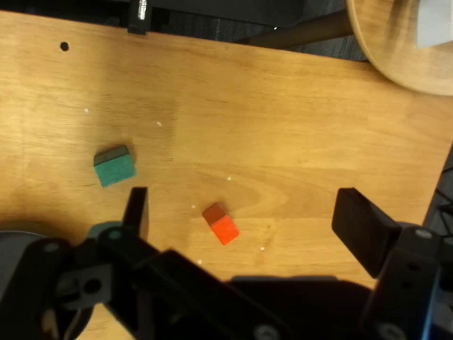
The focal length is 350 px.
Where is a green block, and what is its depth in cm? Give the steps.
Pixel: (113, 162)
Opposite edges: (97, 172), (132, 159)
Size in the image = √((132 - 97)² + (172 - 159)²) = 37 px
Actual size ≈ 4.0 cm
Distance from the camera = focal length × actual size / size in the image = 350 × 4.0 / 37 = 37.8 cm
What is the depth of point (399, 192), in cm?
52.5
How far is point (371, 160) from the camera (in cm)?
49.4
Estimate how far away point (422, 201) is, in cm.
54.2
